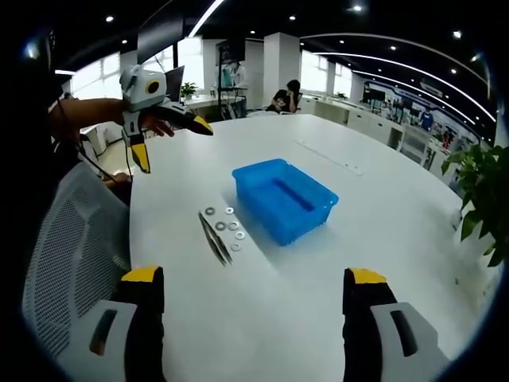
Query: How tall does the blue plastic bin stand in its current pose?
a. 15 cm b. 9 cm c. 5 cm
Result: c.
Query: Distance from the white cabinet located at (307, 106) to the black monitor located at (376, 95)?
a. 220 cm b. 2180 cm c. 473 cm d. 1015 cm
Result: a.
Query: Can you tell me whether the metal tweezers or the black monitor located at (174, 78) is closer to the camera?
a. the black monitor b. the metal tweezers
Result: b.
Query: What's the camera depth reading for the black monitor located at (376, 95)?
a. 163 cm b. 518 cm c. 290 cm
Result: c.
